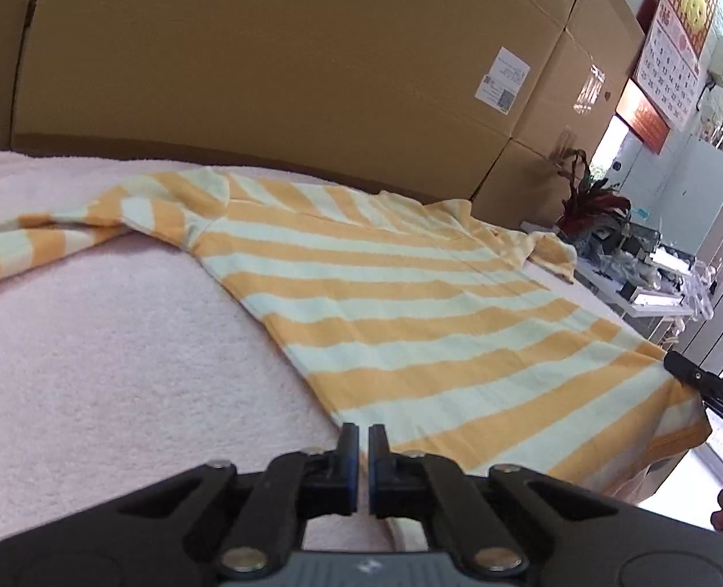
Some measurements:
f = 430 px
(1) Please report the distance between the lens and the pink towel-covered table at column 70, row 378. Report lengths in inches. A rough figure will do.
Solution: 7 inches
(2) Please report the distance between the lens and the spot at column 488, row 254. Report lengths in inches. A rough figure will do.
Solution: 21 inches
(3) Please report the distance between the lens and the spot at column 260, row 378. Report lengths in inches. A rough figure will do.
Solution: 9 inches
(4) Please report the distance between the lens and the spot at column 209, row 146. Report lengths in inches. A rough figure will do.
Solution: 18 inches
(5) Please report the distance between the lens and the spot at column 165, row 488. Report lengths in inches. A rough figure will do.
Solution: 3 inches
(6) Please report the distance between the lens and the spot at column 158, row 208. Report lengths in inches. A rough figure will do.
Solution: 12 inches
